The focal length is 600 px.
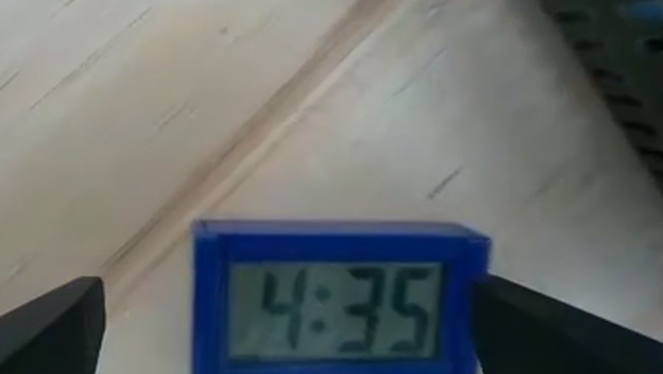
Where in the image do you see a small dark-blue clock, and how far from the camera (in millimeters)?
[339,308], 128 millimeters

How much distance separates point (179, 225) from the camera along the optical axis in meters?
0.129

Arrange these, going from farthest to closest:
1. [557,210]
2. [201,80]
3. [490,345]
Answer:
[557,210] > [201,80] > [490,345]

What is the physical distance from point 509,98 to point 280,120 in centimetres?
5.3

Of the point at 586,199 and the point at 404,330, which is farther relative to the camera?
the point at 586,199

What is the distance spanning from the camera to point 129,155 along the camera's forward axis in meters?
0.124

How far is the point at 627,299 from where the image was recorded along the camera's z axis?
6.20 inches

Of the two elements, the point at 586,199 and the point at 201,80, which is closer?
the point at 201,80

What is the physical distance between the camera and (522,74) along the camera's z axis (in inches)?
5.65

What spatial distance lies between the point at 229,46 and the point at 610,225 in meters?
0.100

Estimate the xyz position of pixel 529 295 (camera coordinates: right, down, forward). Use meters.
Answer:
(0.031, 0.017, 0.100)

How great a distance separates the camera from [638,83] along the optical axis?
12.7cm

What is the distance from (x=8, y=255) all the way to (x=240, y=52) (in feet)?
0.220

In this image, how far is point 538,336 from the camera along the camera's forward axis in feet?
0.301

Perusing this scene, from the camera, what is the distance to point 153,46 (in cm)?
12.3

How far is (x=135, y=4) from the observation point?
12.1 centimetres

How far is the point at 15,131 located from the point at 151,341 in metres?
0.055

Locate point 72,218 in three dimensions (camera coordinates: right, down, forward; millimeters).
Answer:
(-56, 7, 123)
